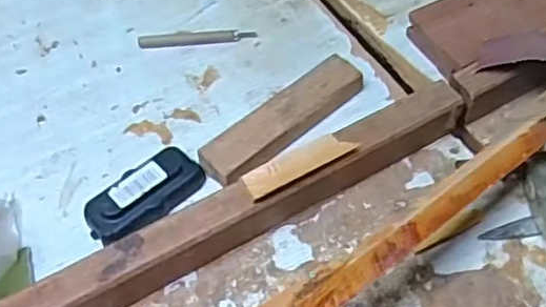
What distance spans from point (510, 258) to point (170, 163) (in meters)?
0.307

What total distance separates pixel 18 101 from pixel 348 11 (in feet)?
1.237

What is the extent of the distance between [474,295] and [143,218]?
0.287 meters

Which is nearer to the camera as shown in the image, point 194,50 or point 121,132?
point 121,132

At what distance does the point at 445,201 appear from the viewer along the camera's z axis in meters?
0.478

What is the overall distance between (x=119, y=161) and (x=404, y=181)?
0.270m

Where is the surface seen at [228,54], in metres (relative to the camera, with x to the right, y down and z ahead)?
(-0.048, -0.108, 0.696)

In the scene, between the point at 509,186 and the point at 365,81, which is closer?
the point at 509,186

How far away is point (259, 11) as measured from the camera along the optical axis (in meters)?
0.737

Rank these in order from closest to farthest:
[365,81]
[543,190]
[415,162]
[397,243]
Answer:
1. [397,243]
2. [543,190]
3. [415,162]
4. [365,81]

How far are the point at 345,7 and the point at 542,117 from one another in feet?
0.932

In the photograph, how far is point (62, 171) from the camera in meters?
0.610

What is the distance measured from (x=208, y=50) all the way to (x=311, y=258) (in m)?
0.273

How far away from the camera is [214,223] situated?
1.697 feet

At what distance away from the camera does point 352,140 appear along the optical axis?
0.571 metres

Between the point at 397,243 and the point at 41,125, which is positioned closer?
the point at 397,243

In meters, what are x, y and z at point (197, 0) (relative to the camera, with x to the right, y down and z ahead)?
(-0.089, -0.181, 0.753)

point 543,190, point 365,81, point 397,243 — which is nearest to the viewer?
point 397,243

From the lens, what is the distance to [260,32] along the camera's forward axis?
28.24 inches

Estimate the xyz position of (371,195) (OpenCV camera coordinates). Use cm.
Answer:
(9.1, 3.8, 58.5)

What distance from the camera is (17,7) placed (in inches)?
29.51

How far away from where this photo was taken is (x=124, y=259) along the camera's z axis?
0.499 meters

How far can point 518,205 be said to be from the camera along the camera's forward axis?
57.4 cm
